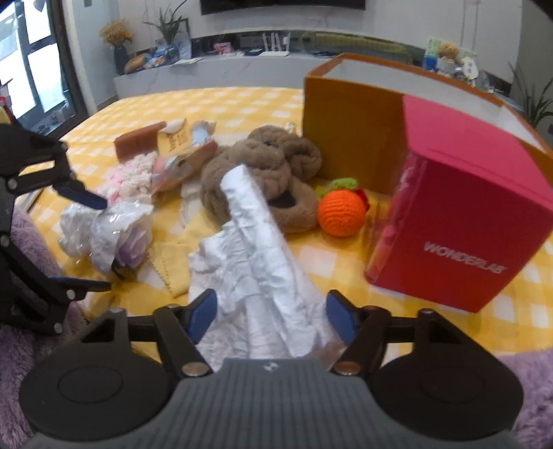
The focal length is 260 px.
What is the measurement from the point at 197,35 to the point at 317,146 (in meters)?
2.119

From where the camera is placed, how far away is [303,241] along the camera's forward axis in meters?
0.214

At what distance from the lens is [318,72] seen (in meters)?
0.252

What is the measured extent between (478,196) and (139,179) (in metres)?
0.288

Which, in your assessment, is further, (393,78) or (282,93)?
(282,93)

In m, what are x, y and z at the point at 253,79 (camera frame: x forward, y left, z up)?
(1.532, 0.133, 1.062)

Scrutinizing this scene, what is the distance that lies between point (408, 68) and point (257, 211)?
13.60 inches

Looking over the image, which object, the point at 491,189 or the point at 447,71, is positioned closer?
the point at 491,189

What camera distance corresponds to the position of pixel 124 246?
19.2 cm

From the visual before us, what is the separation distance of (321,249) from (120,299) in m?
0.175

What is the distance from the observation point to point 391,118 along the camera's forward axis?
0.606ft

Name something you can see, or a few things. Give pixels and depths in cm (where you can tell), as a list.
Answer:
- crumpled white cloth (262, 251)
- yellow checked table (214, 107): 43.4 cm
- red box (459, 210): 10.6 cm
- open orange box (349, 114): 20.0 cm
- brown plush toy (272, 176): 20.8 cm

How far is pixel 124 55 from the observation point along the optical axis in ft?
5.557

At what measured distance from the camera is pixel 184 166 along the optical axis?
248mm

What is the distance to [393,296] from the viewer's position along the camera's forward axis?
0.562 feet

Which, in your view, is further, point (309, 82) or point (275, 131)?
point (275, 131)

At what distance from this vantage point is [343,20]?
47.65 inches

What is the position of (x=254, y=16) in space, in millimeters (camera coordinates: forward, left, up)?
(1349, 132, 1553)
